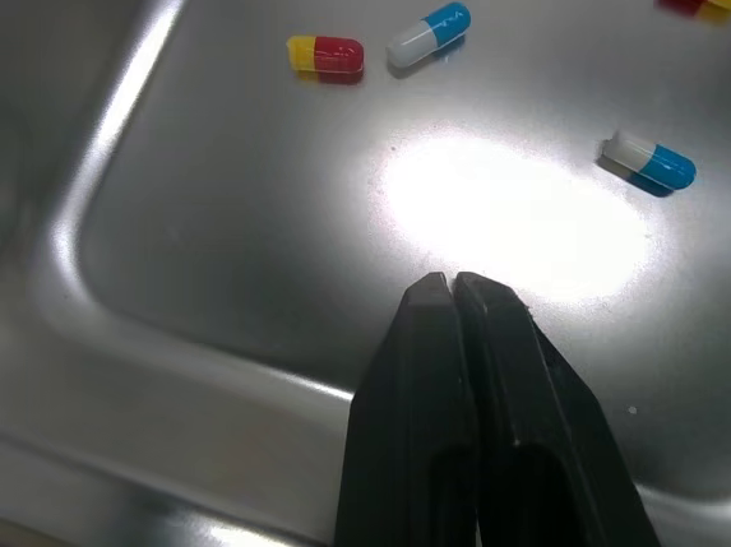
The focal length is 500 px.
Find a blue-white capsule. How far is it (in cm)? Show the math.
Pixel: (435, 31)
Endpoints: (388, 59), (468, 11)
Span in pixels = √((468 − 388)² + (59 − 11)²) = 93 px
Physical span ≈ 2.1 cm
Distance from the camera = focal length × physical span ÷ span in pixels = 500 × 2.1 ÷ 93 = 11.3 cm
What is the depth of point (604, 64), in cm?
12.1
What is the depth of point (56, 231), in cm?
10.8
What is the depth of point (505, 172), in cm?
11.4
